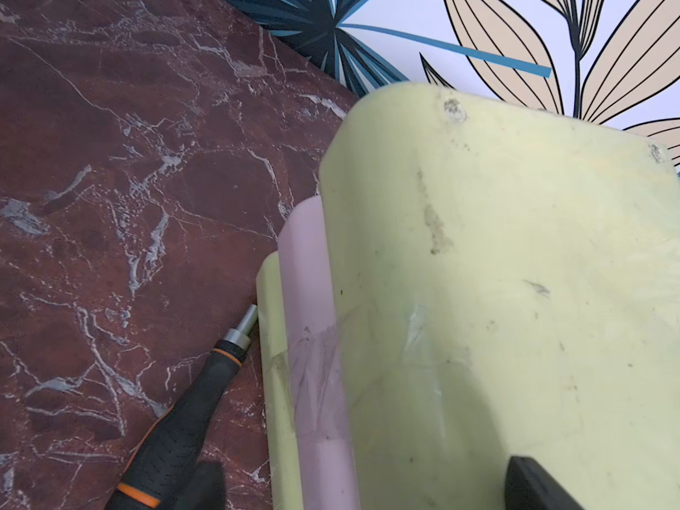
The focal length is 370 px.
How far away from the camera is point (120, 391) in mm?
265

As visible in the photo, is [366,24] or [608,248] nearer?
[608,248]

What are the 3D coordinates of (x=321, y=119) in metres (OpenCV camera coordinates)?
(-0.018, -0.139, 0.417)

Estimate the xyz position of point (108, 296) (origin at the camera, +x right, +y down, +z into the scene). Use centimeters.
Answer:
(-16.7, 2.9, 28.3)

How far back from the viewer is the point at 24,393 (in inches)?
9.74

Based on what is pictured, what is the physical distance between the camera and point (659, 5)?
29.6 centimetres

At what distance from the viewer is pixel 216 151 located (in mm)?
356

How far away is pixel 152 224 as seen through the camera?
0.31 m

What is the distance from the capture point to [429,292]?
0.360 feet

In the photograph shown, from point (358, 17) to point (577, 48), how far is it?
212 mm

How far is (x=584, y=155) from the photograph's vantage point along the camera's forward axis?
0.16m

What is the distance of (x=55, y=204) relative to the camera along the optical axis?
0.29 meters

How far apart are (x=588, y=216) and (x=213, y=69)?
14.39 inches

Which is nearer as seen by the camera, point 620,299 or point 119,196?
point 620,299

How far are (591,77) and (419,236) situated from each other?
362 mm

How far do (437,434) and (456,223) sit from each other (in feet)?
0.20

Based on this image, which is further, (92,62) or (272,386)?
(92,62)

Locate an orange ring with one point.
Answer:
(139,496)
